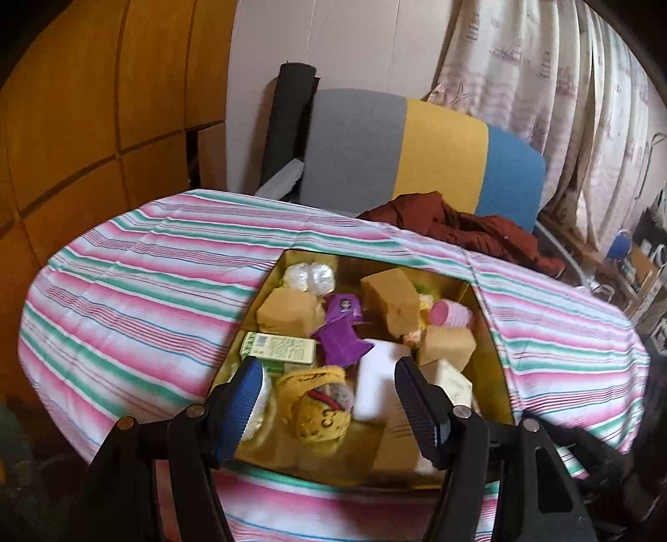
camera depth of pixel 199,272	36.1 cm
the rust-brown garment at 463,225 distance from lens	63.6 cm
depth reading for pixel 535,262	55.5 cm
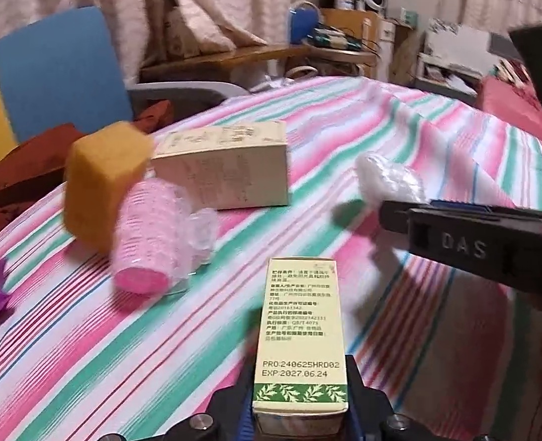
camera depth of the striped tablecloth at 56,382	11.4 cm
pixel 490,298 distance from lens	13.6 cm
depth reading for the narrow yellow-green box at 302,327	10.4 cm
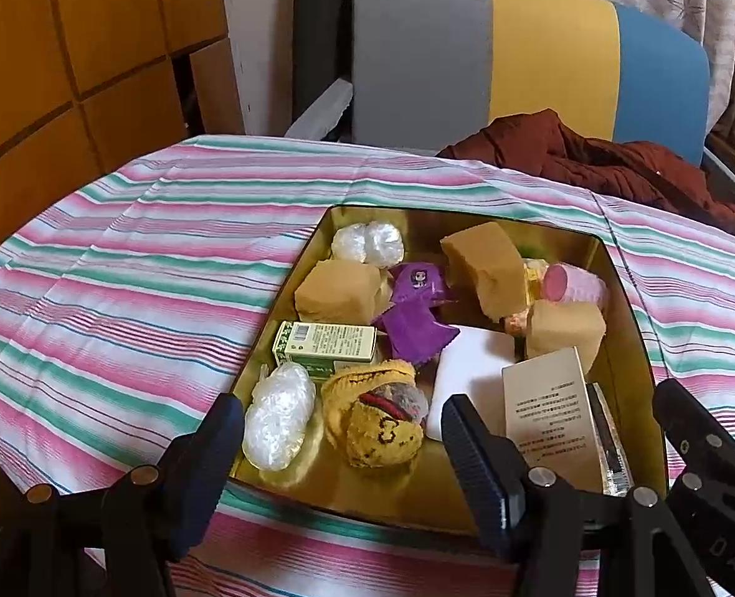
camera depth of the cream carton at 554,414	18.3 cm
the green box at 324,345 distance from lens	26.2 cm
depth reading for the gold tin tray at 626,322	24.8 cm
